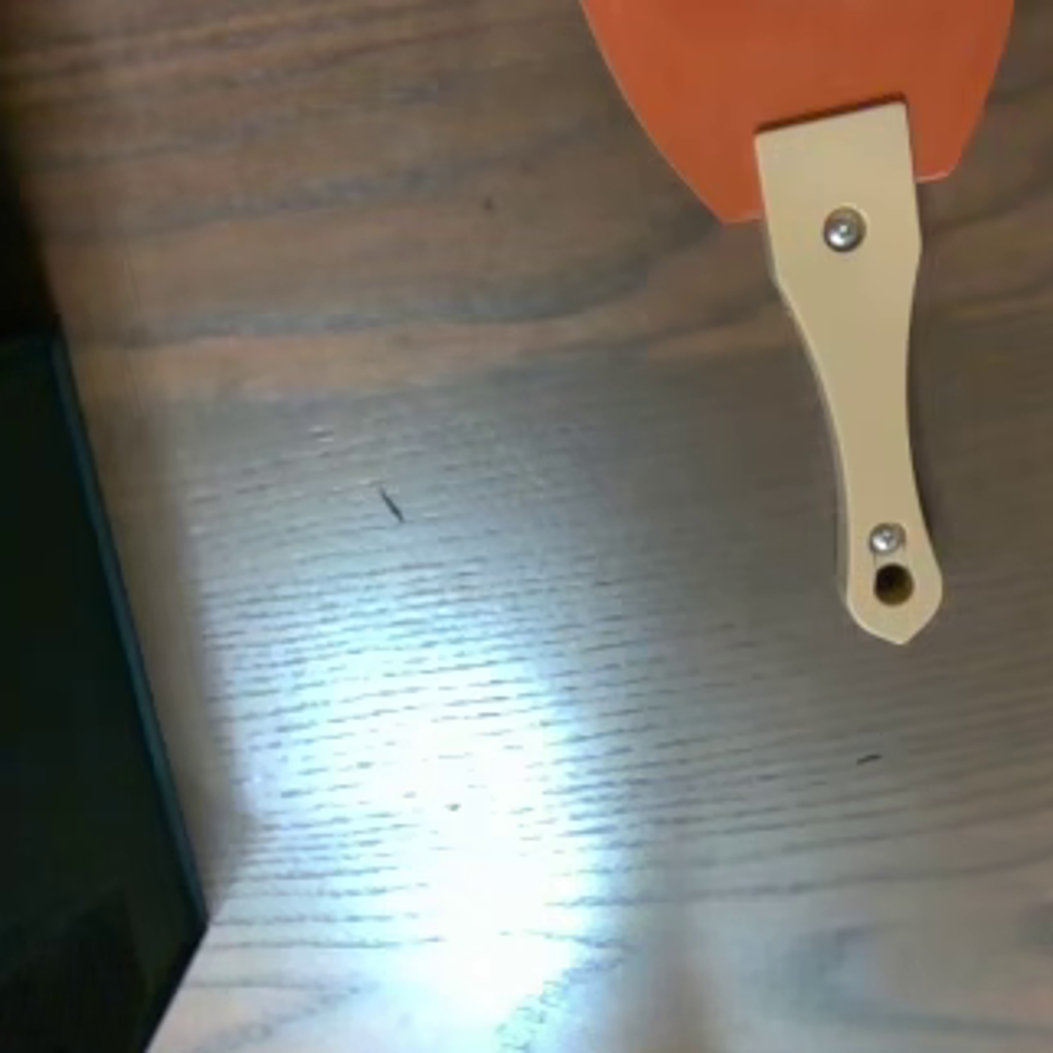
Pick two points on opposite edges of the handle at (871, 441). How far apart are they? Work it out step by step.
True size ≈ 12.7 cm
Opposite edges: (830, 118), (898, 643)
Apparent size = √((898 − 830)² + (643 − 118)²) = 529 px
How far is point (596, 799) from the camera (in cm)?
30.8
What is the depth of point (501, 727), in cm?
29.9
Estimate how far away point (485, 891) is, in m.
0.318
